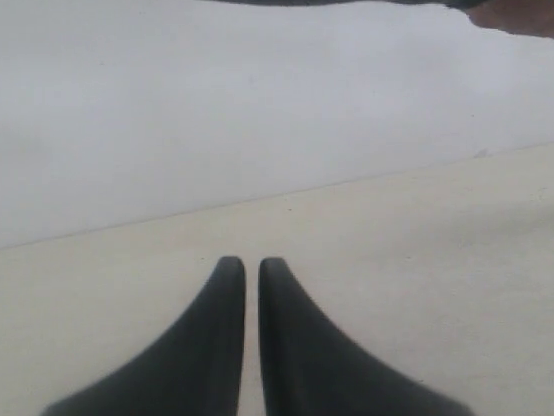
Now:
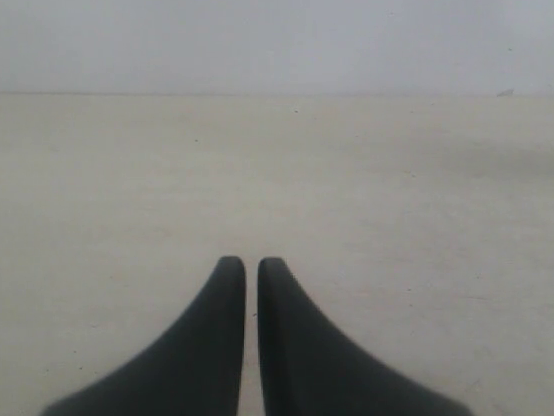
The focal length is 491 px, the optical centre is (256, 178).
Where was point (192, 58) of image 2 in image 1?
[187, 181]
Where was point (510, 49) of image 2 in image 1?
[472, 117]
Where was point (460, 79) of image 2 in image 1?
[434, 151]
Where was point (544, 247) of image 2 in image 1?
[542, 309]
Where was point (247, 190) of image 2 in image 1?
hidden
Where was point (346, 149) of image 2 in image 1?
[342, 240]
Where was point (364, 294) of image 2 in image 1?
hidden
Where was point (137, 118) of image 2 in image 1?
[145, 247]
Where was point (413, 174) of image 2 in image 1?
[408, 255]
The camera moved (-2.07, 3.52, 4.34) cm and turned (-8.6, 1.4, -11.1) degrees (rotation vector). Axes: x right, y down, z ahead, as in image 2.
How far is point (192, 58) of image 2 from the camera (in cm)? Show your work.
Match in image 1: (187, 181)
Lens distortion: small
Without the rotation = (187, 181) rotated by (8.6, -1.4, 11.1) degrees = (182, 92)
Shift in y = 92 - 58 = 34 px
Pixels from centre = 92 - 178 = -86 px
Depth = (focal length × move down - pixels from centre × move ahead) / shift = (491 × 3.52 - (-86) × 4.34) / 34 = (1728.32 - (-373.24)) / 34 = 2101.56 / 34 = 61.8 cm
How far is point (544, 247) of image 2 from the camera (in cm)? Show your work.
Match in image 1: (542, 309)
Lens distortion: small
Without the rotation = (542, 309) rotated by (8.6, -1.4, 11.1) degrees = (495, 280)
Shift in x = 495 - 544 = -49 px
Pixels from centre = 495 - 256 = 239 px
Depth = (focal length × move right - pixels from centre × move ahead) / shift = (491 × (-2.07) - 239 × 4.34) / (-49) = (-1016.37 - 1037.26) / (-49) = -2053.63 / (-49) = 41.9 cm
